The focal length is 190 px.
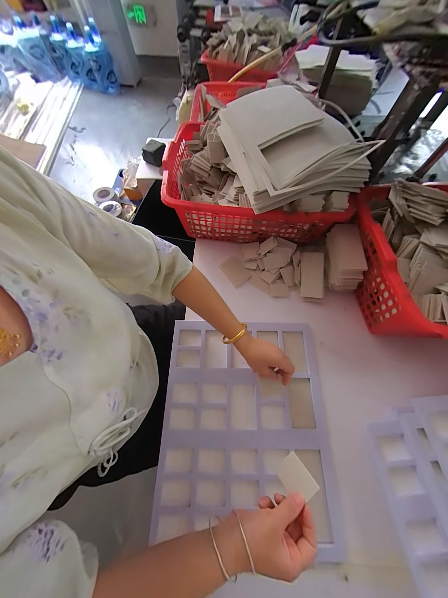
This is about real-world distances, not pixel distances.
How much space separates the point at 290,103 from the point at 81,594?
2.793 feet

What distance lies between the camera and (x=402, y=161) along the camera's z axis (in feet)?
2.24

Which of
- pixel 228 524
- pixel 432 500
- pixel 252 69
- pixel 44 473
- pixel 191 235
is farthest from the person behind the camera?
pixel 252 69

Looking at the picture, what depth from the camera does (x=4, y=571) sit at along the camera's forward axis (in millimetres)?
157

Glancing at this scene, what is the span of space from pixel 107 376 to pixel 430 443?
56.7 cm

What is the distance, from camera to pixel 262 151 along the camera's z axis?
41.6 cm

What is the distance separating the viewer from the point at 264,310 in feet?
1.70

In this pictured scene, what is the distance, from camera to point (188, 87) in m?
1.58

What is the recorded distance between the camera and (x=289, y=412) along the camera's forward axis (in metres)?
0.42

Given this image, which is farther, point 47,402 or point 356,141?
point 356,141

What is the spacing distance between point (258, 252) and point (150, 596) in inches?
23.96

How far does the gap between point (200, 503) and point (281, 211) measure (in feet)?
2.04

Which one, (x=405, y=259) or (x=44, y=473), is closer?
(x=44, y=473)

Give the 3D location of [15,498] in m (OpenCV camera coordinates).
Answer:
(-0.163, 0.156, 0.150)

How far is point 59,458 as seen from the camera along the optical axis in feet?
0.58

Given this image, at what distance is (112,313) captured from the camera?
0.25 m

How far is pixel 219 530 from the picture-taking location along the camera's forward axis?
25.7 centimetres

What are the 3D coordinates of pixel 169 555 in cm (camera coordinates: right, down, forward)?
(-6.9, 32.8, 24.5)

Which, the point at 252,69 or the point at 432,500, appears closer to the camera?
the point at 432,500

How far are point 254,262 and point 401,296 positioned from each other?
0.34m

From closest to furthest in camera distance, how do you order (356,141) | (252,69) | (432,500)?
(432,500)
(356,141)
(252,69)

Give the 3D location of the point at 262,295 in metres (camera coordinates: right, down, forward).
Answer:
(0.110, -0.009, 0.543)

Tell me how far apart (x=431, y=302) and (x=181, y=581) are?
1.961 ft
